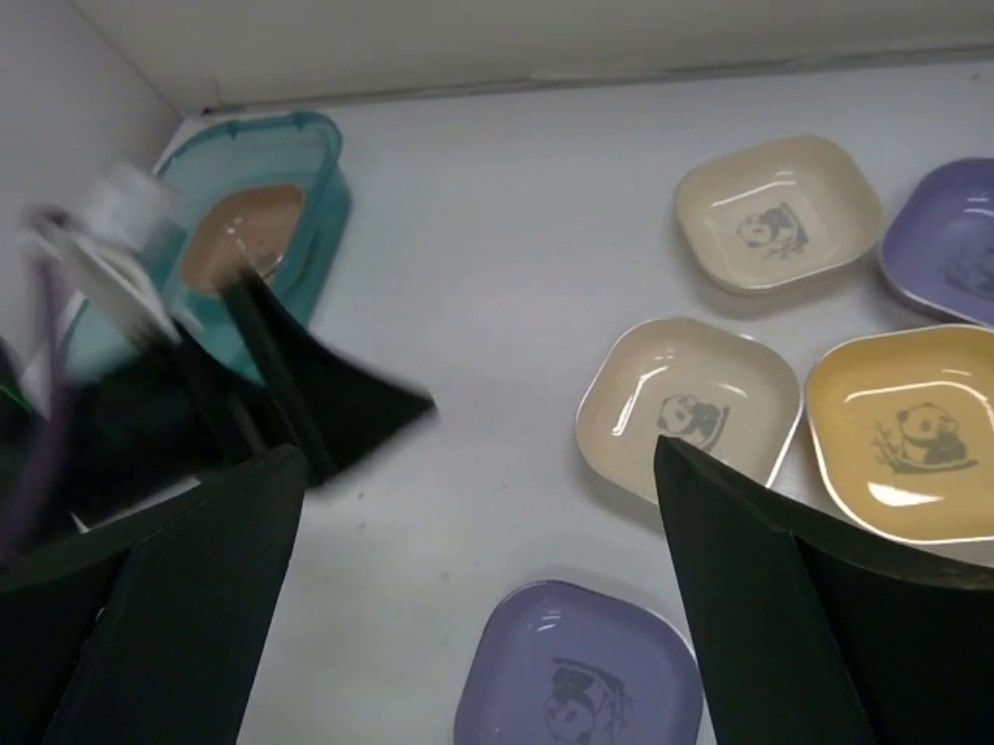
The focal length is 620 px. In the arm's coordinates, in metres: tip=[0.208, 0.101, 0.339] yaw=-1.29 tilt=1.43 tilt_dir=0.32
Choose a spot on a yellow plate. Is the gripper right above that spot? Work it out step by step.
Yellow plate: pixel (898, 402)
Spot straight below the gripper: (637, 638)
Gap right in the image ≈ 0.199 m
Gap up in the image ≈ 0.141 m
Image right, in the arm's axes = (cos(yaw), sin(yaw)) = (cos(-1.29), sin(-1.29)) = (0.277, -0.961)
Image up, in the arm's axes = (-sin(yaw), cos(yaw)) = (0.961, 0.277)
Move = gap right · image right + gap up · image up = 0.199 · (0.277, -0.961) + 0.141 · (0.961, 0.277) = (0.191, -0.152) m
Goal = tip + move = (0.208, 0.101) + (0.191, -0.152) = (0.399, -0.051) m
Length of the move = √(0.191² + (-0.152)²) = 0.244 m
Lined up (within 0.02 m)? 0.244 ≥ 0.02, so no
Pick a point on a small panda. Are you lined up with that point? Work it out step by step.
Small panda: pixel (929, 438)
Spot straight below the gripper: (637, 638)
Gap right in the image ≈ 0.211 m
Gap up in the image ≈ 0.113 m
Image right, in the arm's axes = (cos(yaw), sin(yaw)) = (cos(-1.29), sin(-1.29)) = (0.277, -0.961)
Image up, in the arm's axes = (-sin(yaw), cos(yaw)) = (0.961, 0.277)
Move = gap right · image right + gap up · image up = 0.211 · (0.277, -0.961) + 0.113 · (0.961, 0.277) = (0.167, -0.171) m
Goal = tip + move = (0.208, 0.101) + (0.167, -0.171) = (0.375, -0.070) m
Length of the move = √(0.167² + (-0.171)²) = 0.239 m
Lined up (within 0.02 m)? 0.239 ≥ 0.02, so no
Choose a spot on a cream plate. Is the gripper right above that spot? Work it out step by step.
Cream plate: pixel (691, 381)
Spot straight below the gripper: (637, 638)
Gap right in the image ≈ 0.066 m
Gap up in the image ≈ 0.184 m
Image right, in the arm's axes = (cos(yaw), sin(yaw)) = (cos(-1.29), sin(-1.29)) = (0.277, -0.961)
Image up, in the arm's axes = (-sin(yaw), cos(yaw)) = (0.961, 0.277)
Move = gap right · image right + gap up · image up = 0.066 · (0.277, -0.961) + 0.184 · (0.961, 0.277) = (0.195, -0.012) m
Goal = tip + move = (0.208, 0.101) + (0.195, -0.012) = (0.403, 0.089) m
Length of the move = √(0.195² + (-0.012)²) = 0.195 m
Lined up (within 0.02 m)? 0.195 ≥ 0.02, so no
